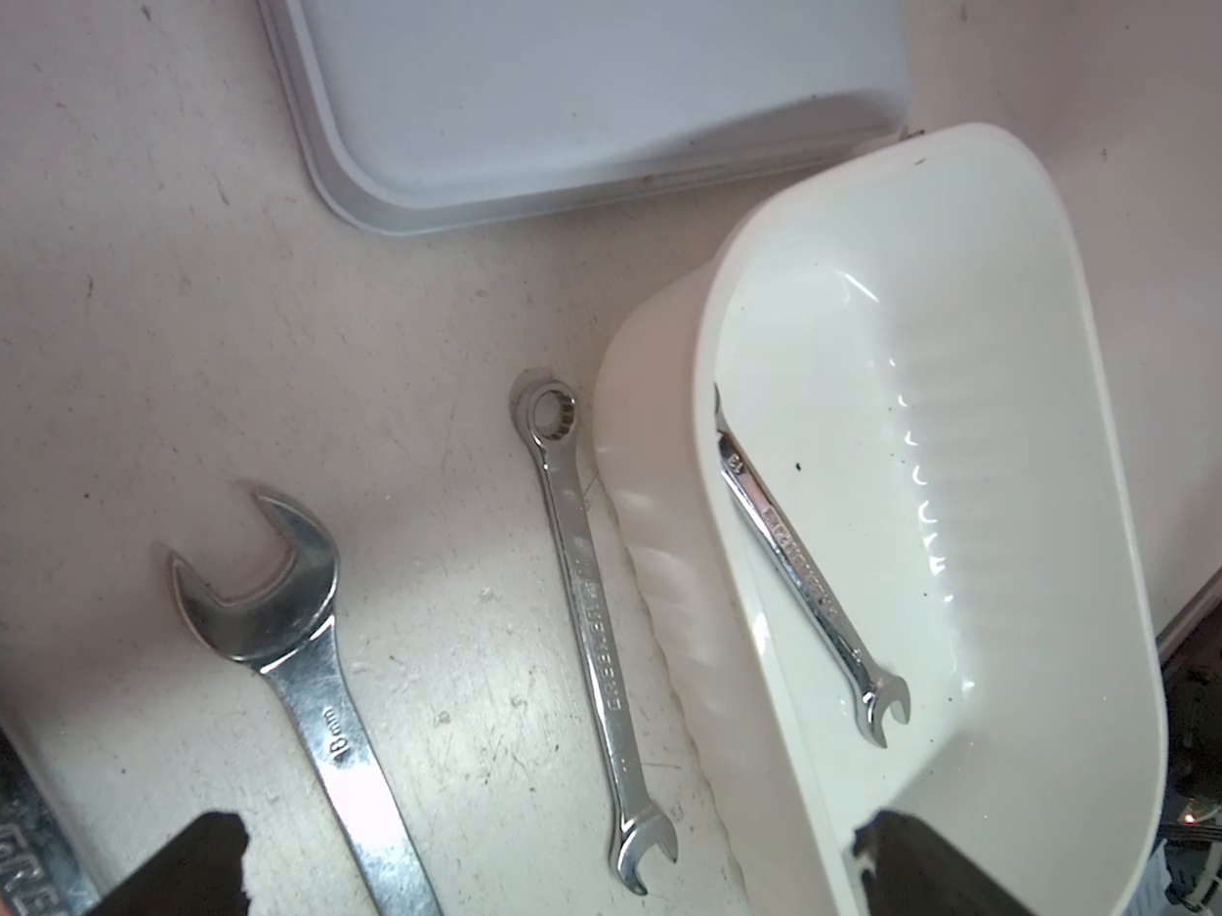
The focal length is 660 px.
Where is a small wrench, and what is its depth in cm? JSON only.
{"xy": [646, 827], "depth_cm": 20.3}
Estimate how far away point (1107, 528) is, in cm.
22.7
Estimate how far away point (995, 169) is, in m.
0.188
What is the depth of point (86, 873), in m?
0.138
